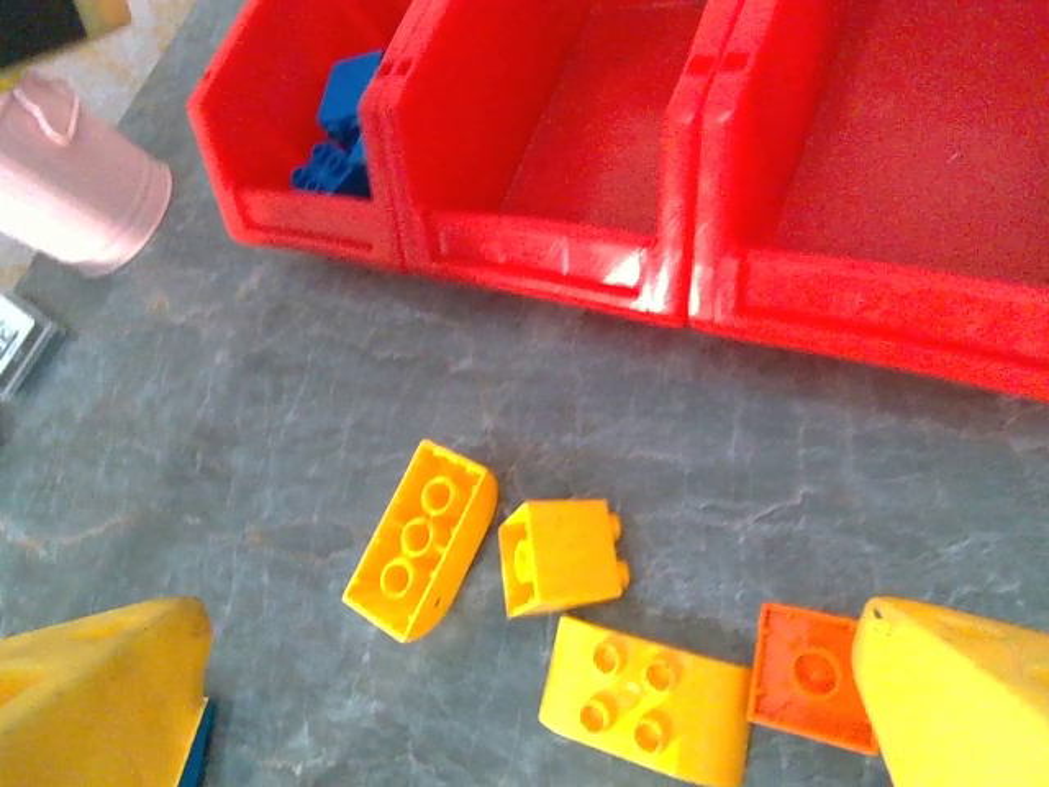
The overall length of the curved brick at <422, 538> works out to 7 cm.
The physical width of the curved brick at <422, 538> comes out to 4 cm.
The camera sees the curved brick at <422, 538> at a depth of 23 cm.
